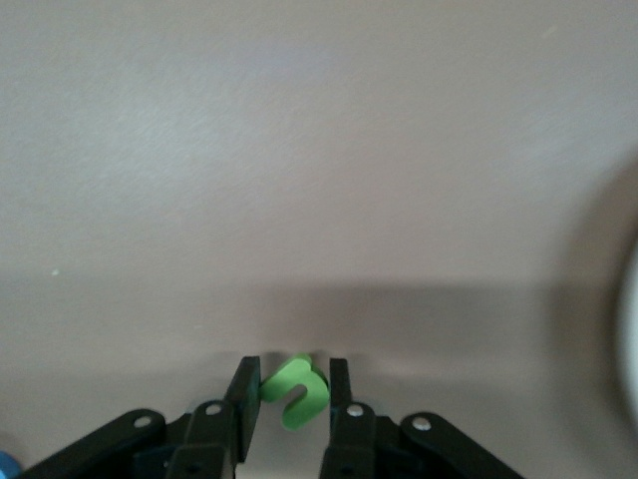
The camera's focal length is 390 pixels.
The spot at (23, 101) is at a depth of seventeen centimetres.
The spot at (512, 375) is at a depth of seventeen centimetres.
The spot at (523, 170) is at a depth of seventeen centimetres.
